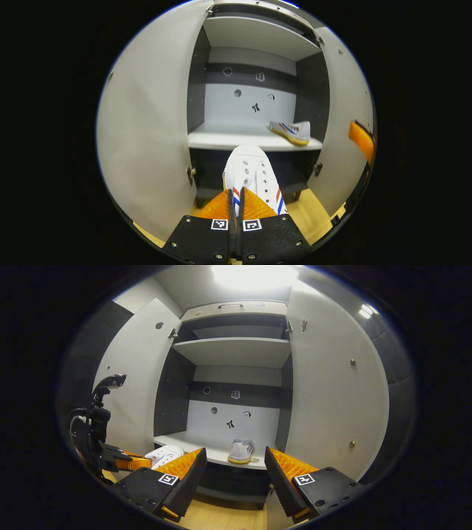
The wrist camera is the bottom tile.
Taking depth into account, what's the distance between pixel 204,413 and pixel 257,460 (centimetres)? around 38.5 cm
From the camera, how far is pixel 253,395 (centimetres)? around 57.5 cm
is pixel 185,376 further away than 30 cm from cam yes
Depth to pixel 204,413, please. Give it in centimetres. around 60.0 cm
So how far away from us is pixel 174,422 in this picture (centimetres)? around 49.8 cm
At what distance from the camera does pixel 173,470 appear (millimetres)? around 81 mm
